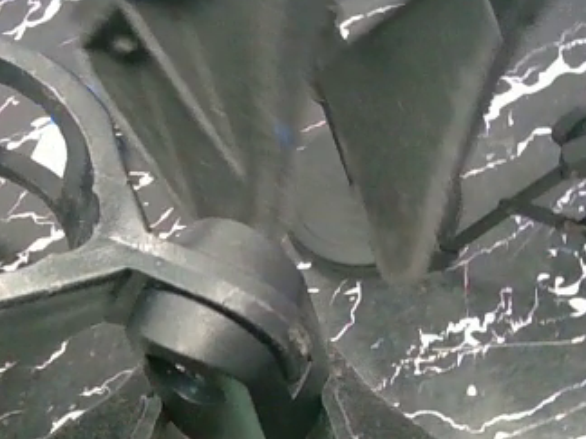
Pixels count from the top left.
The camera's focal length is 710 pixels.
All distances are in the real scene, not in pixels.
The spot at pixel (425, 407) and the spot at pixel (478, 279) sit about 80 millimeters from each other.
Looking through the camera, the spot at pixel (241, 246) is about 113 millimeters away.
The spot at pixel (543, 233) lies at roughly 409 millimeters from the camera.
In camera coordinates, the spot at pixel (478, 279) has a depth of 405 millimeters.
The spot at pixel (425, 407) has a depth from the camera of 377 millimeters.
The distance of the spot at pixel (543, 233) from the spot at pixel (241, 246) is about 332 millimeters.
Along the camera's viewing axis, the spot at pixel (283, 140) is 151 millimeters out.
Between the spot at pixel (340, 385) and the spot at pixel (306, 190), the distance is 337 millimeters.
